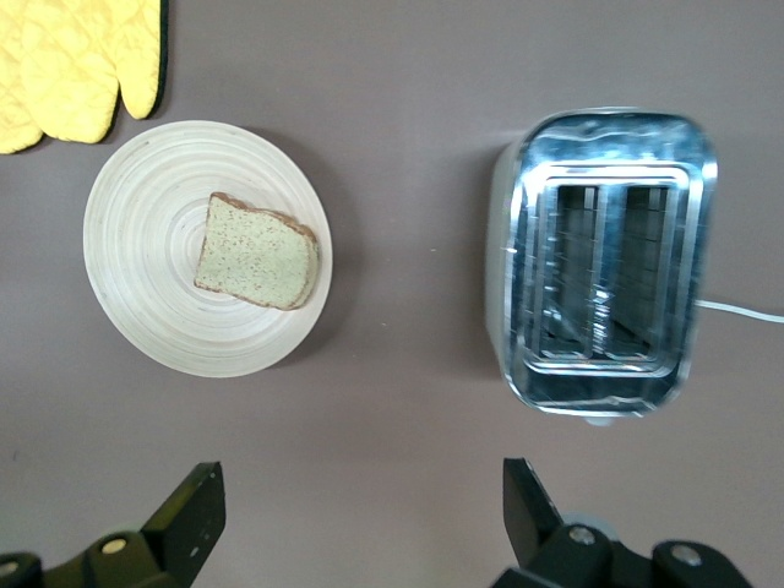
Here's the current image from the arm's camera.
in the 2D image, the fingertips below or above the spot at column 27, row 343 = below
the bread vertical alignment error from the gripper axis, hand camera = up 6.0 centimeters
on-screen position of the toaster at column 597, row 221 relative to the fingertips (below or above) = above
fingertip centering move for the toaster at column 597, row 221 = right 17.1 centimeters, then up 9.4 centimeters
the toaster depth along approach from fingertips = 21.7 centimeters
